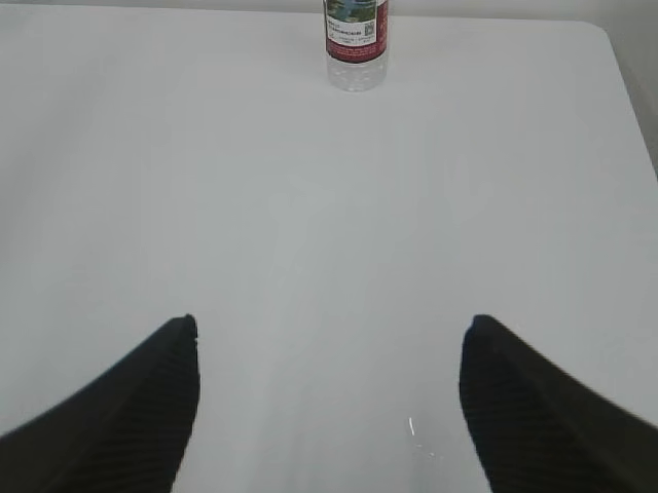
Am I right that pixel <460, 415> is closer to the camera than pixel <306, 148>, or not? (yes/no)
yes
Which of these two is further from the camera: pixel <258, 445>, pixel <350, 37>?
pixel <350, 37>
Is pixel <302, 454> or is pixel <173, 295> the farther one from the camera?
pixel <173, 295>
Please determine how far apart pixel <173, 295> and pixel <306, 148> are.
0.185 meters
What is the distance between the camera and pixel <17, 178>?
0.471 meters
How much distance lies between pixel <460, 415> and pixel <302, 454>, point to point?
0.102 meters
